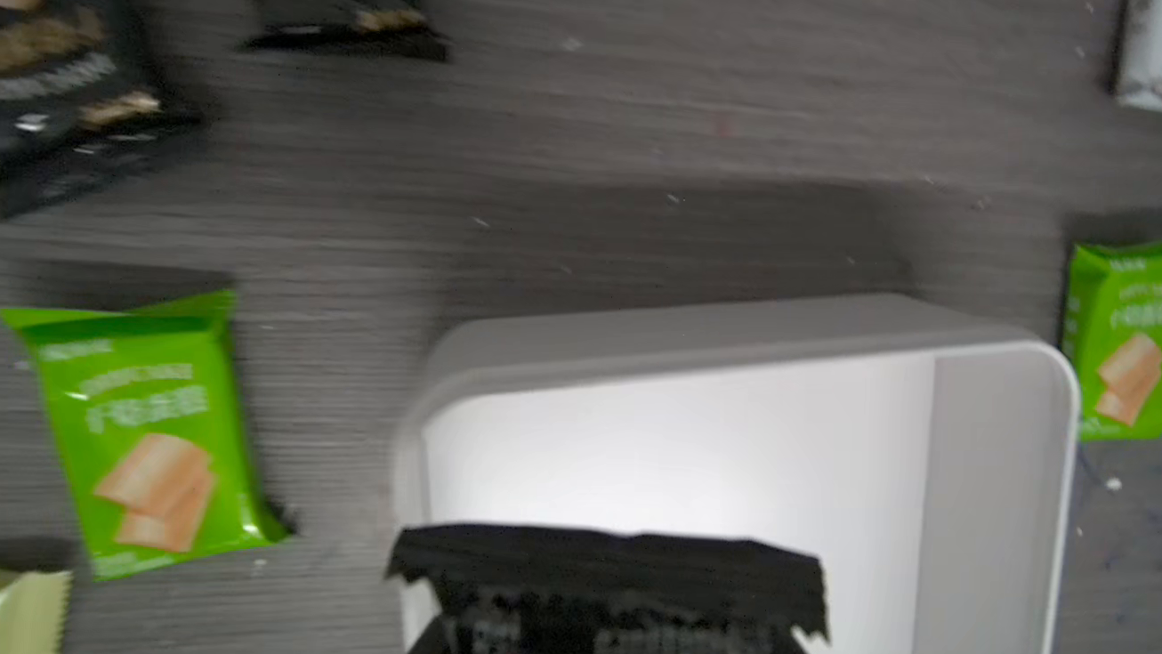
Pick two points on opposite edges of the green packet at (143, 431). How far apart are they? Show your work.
True size ≈ 6.8 cm
Edge pixels: (118, 313), (172, 563)
Apparent size = √((172 − 118)² + (563 − 313)²) = 256 px
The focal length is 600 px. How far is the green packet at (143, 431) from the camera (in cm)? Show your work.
Distance = focal length × true size ÷ apparent size = 600 × 6.8 ÷ 256 = 15.9 cm
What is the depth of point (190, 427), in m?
0.166
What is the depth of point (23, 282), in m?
0.164
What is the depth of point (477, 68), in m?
0.175
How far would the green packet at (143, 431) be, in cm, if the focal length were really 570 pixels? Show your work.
Distance = focal length × true size ÷ apparent size = 570 × 6.8 ÷ 256 = 15.1 cm
